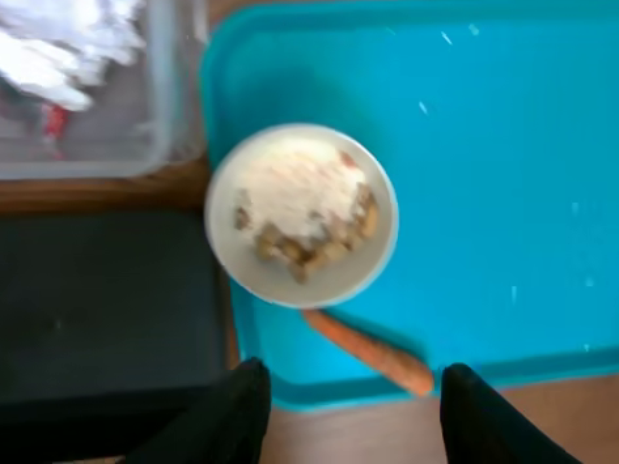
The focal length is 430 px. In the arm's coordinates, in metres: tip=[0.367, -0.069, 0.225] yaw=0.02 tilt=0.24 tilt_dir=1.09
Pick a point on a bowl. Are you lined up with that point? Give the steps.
Bowl: pixel (301, 216)
Going straight down, the gripper lands at: (321, 206)
Gap right in the image ≈ -0.014 m
Gap up in the image ≈ -0.006 m
Image right, in the arm's axes = (cos(yaw), sin(yaw)) = (cos(0.02), sin(0.02)) = (1.000, 0.020)
Image up, in the arm's axes = (-sin(yaw), cos(yaw)) = (-0.020, 1.000)
Move = gap right × image right + gap up × image up = -0.014 × (1.000, 0.020) + (-0.006) × (-0.020, 1.000) = (-0.014, -0.006) m
Target = tip + move = (0.367, -0.069) + (-0.014, -0.006) = (0.353, -0.075) m
Length of the move = √((-0.014)² + (-0.006)²) = 0.015 m
Lined up (within 0.02 m)? 0.015 < 0.02, so yes
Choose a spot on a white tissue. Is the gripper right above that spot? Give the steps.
White tissue: pixel (71, 42)
Going straight down, the gripper lands at: (321, 206)
Gap right in the image ≈ -0.142 m
Gap up in the image ≈ 0.101 m
Image right, in the arm's axes = (cos(yaw), sin(yaw)) = (cos(0.02), sin(0.02)) = (1.000, 0.020)
Image up, in the arm's axes = (-sin(yaw), cos(yaw)) = (-0.020, 1.000)
Move = gap right × image right + gap up × image up = -0.142 × (1.000, 0.020) + 0.101 × (-0.020, 1.000) = (-0.144, 0.098) m
Target = tip + move = (0.367, -0.069) + (-0.144, 0.098) = (0.223, 0.029) m
Length of the move = √((-0.144)² + 0.098²) = 0.174 m
Lined up (within 0.02 m)? 0.174 ≥ 0.02, so no
